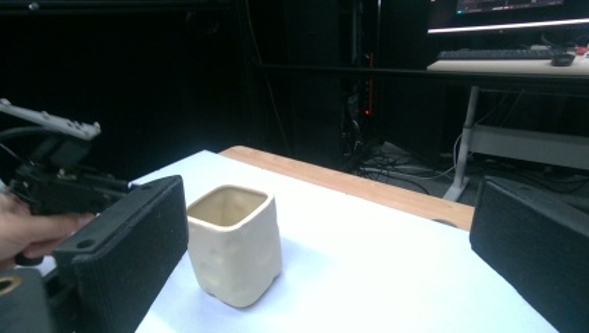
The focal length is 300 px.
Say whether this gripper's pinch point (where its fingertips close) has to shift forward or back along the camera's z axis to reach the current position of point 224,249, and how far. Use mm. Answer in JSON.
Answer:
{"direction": "forward", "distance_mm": 168}

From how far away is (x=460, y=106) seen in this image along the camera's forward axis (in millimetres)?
1788

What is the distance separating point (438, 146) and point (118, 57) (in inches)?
66.26

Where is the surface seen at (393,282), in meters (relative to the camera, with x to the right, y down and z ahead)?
(0.113, 0.133, 0.343)

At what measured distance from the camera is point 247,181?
1.959 ft

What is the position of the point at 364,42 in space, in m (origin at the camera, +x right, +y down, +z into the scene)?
(0.489, -0.868, 2.105)

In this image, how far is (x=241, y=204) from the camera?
362 mm

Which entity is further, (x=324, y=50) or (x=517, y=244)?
(x=324, y=50)

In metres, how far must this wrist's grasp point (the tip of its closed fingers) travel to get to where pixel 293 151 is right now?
1.606

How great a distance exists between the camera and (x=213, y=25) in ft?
4.778

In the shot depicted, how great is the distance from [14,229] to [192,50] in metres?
1.305

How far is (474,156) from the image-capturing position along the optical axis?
2031 millimetres

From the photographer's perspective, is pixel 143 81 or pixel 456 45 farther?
pixel 456 45

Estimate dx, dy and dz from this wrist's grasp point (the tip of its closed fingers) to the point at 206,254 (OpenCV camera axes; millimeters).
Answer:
(-96, 81, 186)

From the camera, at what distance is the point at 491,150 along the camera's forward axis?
156.5cm

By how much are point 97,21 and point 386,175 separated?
5.598 ft

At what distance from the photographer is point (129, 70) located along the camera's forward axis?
4.032ft

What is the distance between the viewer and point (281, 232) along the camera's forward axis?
441 millimetres

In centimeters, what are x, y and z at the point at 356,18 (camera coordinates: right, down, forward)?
(41.4, -99.2, 201.9)

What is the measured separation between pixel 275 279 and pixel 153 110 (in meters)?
1.215

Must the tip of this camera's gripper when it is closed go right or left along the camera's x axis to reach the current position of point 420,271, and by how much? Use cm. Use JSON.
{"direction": "right", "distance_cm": 13.9}

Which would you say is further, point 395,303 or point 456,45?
point 456,45

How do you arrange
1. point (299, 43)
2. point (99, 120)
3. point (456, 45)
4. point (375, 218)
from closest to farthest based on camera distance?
point (375, 218) → point (99, 120) → point (299, 43) → point (456, 45)

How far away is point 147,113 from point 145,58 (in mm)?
227

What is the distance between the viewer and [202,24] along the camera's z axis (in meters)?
1.411

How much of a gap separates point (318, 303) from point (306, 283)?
0.031 m

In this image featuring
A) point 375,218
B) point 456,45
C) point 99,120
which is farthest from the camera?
point 456,45
